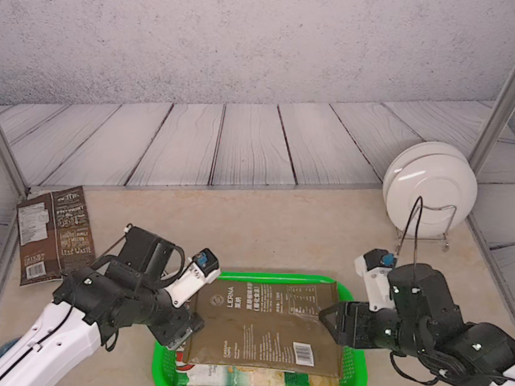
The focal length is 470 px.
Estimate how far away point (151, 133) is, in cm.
114.5
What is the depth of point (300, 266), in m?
1.09
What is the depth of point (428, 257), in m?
1.08
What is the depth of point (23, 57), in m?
0.99
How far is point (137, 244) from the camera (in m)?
0.60
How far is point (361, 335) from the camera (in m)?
0.68
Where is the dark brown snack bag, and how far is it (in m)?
(58, 216), 1.155 m
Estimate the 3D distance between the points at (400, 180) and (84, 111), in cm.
74.3
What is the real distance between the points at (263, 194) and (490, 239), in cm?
58.1
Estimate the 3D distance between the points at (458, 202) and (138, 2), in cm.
79.9
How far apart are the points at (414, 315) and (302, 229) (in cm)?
58.1
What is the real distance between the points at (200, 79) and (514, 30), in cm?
65.3
